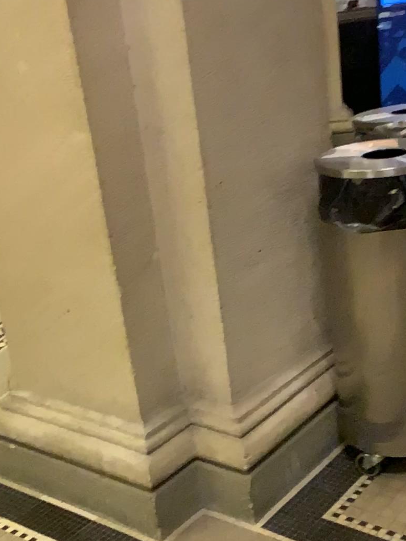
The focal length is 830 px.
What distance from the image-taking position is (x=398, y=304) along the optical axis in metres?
2.17

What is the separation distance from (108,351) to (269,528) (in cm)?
65

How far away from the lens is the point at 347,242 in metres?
2.25

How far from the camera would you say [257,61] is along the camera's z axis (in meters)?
2.22

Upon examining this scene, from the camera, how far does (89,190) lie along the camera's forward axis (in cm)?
206

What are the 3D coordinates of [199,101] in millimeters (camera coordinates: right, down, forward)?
(-9, -411, 2053)

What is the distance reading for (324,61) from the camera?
245 cm

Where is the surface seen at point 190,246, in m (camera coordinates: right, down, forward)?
(-0.03, -0.06, 2.17)

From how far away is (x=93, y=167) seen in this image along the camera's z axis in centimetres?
204

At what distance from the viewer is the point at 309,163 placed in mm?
2441

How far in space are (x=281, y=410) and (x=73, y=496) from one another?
0.65 meters

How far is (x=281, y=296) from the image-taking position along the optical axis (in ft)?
7.94

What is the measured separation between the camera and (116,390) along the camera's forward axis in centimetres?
223

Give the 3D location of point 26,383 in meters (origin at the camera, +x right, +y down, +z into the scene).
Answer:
(-0.54, 0.34, 2.51)

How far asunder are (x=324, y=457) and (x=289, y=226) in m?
0.70
